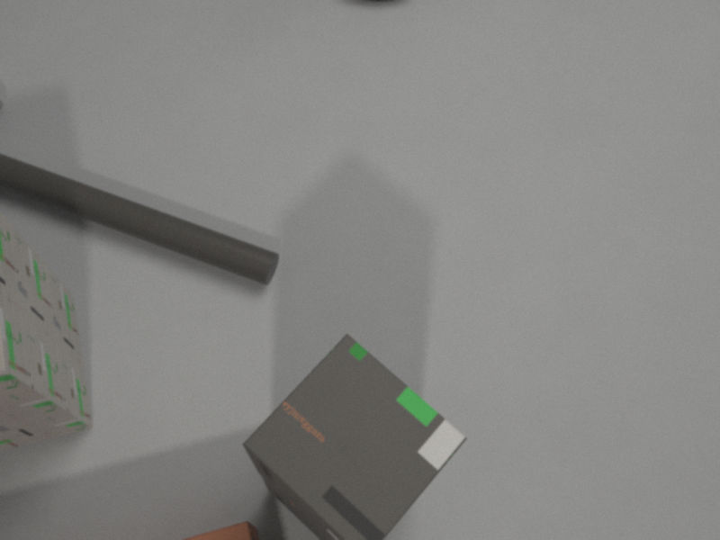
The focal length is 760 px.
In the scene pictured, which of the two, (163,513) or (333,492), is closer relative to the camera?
(333,492)

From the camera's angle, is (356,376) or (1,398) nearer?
(356,376)

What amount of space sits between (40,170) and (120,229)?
0.08m

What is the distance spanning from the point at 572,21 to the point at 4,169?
19.16 inches

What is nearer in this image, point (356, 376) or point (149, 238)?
point (356, 376)

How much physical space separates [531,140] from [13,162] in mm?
404

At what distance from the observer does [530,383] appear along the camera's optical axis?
21.63 inches

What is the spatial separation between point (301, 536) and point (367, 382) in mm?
206

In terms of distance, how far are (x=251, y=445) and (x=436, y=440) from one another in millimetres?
81

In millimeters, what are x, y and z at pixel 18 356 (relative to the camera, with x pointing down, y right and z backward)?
(46, -179, -400)

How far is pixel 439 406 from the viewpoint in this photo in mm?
540

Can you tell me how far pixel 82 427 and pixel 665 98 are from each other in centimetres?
53.0

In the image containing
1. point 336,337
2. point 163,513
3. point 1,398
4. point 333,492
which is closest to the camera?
point 333,492

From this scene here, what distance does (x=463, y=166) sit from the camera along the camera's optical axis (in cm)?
61.4

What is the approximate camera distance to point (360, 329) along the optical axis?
0.56 meters

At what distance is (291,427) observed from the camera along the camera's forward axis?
0.34 m

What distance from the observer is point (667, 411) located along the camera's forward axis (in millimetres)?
547

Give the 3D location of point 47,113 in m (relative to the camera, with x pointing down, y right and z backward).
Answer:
(-0.125, -0.251, -0.612)

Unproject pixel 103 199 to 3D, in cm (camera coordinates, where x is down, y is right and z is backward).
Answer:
(-5.2, -18.8, -55.9)

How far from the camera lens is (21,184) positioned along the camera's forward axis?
0.56 meters

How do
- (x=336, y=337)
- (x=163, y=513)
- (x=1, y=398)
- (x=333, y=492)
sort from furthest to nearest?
(x=336, y=337) → (x=163, y=513) → (x=1, y=398) → (x=333, y=492)

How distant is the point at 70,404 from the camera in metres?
0.48

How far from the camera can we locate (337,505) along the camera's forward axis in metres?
0.33
